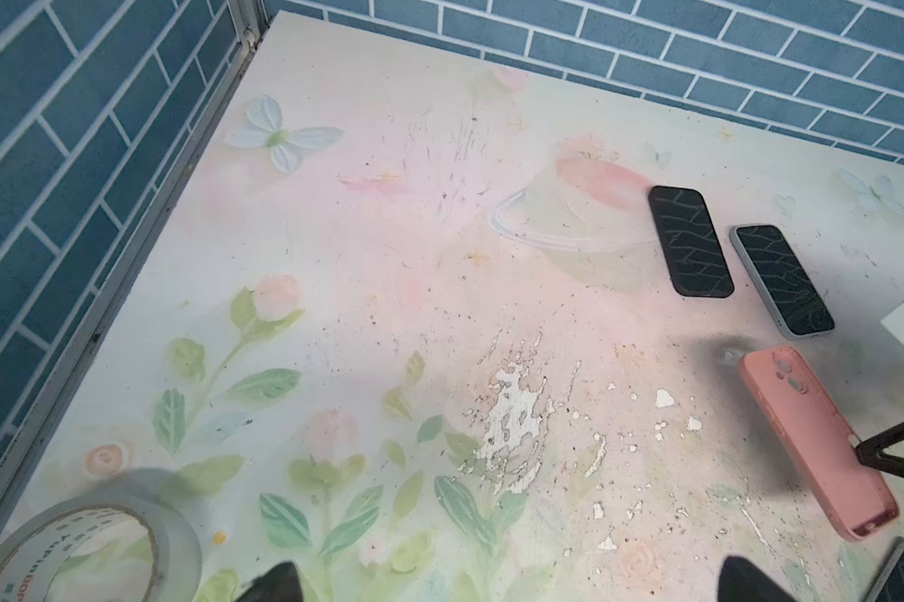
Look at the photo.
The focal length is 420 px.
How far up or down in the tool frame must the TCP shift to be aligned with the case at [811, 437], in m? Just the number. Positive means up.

-0.136

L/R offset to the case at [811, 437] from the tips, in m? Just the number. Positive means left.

-0.248

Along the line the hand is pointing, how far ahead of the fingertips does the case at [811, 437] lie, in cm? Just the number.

20.6

